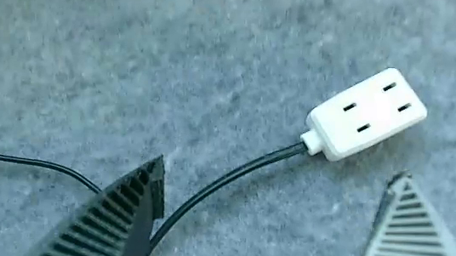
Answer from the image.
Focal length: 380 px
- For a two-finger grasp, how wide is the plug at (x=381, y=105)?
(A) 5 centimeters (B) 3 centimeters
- B
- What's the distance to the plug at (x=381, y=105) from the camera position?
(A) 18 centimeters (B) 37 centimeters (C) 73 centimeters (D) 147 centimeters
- A
